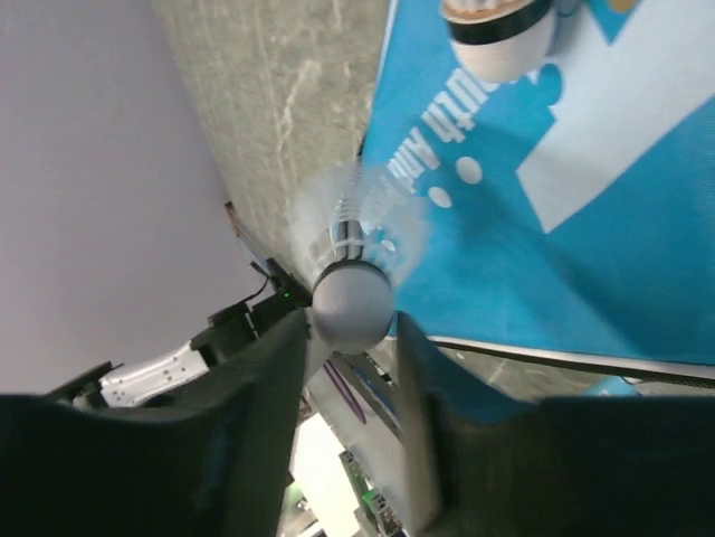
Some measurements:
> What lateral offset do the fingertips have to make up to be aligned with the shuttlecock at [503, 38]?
right: 1.5 inches
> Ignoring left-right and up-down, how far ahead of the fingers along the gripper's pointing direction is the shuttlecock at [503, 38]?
about 1.1 inches
